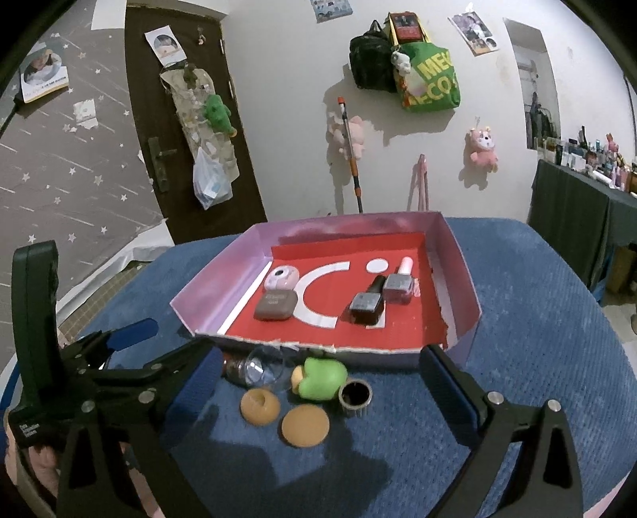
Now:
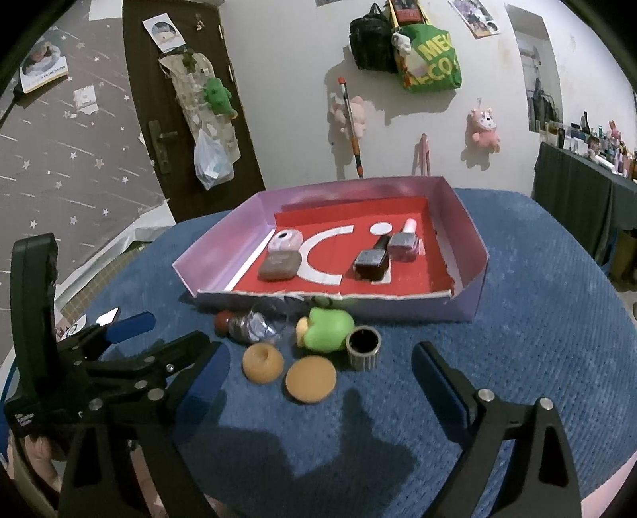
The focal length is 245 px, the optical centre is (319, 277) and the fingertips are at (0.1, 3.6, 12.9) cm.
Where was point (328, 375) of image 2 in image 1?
[321, 423]
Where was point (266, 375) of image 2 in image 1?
[263, 418]
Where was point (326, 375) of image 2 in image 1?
[320, 423]
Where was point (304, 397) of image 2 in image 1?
[299, 442]
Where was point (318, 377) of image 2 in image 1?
[312, 424]
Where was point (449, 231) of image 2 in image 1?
[445, 270]
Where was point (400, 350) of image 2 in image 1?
[391, 398]
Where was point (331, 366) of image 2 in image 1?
[324, 414]
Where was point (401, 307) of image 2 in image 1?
[393, 359]
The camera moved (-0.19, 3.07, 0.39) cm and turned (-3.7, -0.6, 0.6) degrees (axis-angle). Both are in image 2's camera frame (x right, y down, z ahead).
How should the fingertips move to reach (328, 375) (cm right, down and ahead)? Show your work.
Same point in image 1: (321, 423)
Lens distortion: too large to triangulate
Depth by eye: about 16.6 cm
Right of the camera: about 0.7 cm
Down from the camera: about 7.1 cm
From the fingertips = (right, down, depth) - fingertips = (0.7, 7.1, 16.6) - (0.1, 3.6, 12.9) = (0.6, 3.5, 3.7) cm
Would the fingertips close on that exact spot? no
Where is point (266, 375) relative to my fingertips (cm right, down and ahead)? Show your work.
Same point in image 1: (263, 418)
Lens distortion: too large to triangulate
Depth by eye: about 18.3 cm
Right of the camera: about -4.3 cm
Down from the camera: about 7.9 cm
From the fingertips = (right, down, depth) - fingertips = (-4.3, 7.9, 18.3) - (0.1, 3.6, 12.9) = (-4.4, 4.3, 5.4) cm
Would the fingertips close on that exact spot? no
